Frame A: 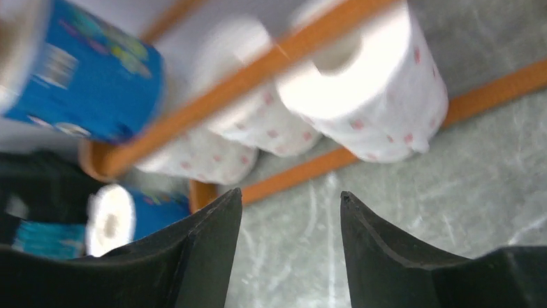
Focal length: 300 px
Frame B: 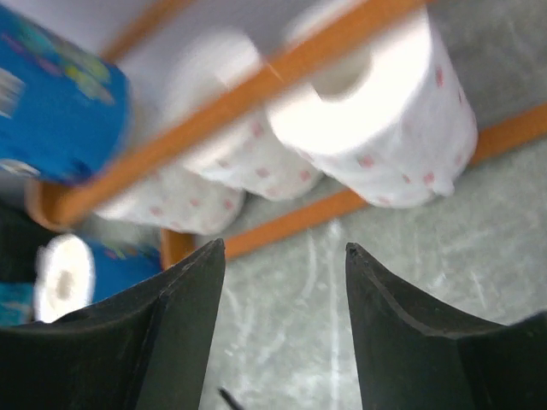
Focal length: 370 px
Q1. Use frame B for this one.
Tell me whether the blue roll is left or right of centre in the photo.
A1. Left

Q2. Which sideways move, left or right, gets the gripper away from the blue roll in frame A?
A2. Right

